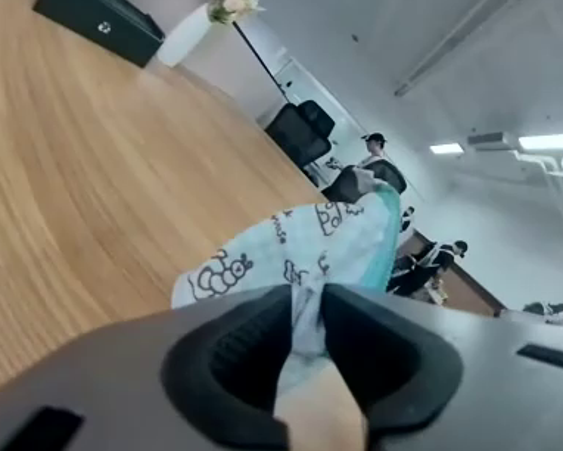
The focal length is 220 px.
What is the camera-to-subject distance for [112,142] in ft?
0.659

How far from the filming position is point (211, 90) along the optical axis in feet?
2.439

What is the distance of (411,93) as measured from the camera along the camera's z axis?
3862mm

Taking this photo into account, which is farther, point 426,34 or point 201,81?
point 426,34

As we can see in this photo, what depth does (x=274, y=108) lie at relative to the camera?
1.602 m

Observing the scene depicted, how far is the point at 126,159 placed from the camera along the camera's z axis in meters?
0.205

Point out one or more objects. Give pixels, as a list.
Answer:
- pouch [320, 239]

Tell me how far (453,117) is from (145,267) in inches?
198.08

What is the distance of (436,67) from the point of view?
2463 millimetres

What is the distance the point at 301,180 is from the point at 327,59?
5214 mm

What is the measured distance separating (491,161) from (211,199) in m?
3.991

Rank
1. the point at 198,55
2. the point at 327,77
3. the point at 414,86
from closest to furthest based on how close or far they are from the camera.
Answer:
the point at 198,55 < the point at 414,86 < the point at 327,77

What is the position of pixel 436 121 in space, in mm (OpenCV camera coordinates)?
(3459, -2189, 3859)

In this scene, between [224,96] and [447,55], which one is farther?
[447,55]

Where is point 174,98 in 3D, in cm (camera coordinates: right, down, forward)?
(-23.8, -26.3, 40.8)

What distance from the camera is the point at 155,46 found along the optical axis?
32.8 cm

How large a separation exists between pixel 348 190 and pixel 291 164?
471 mm

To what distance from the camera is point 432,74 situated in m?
2.753
